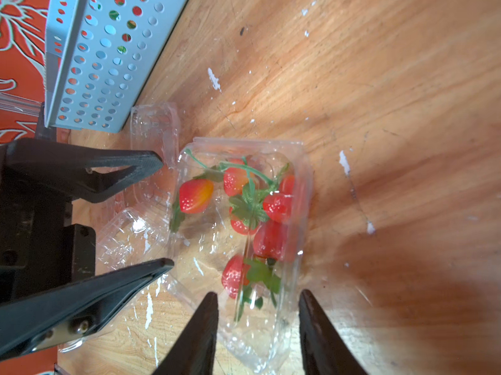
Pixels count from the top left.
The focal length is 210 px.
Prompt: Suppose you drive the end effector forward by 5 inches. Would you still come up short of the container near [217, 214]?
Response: no

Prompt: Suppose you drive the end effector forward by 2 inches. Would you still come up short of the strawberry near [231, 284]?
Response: no

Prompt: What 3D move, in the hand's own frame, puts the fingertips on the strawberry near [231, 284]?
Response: Move 0.7 inches left, 0.9 inches down and 1.2 inches forward.

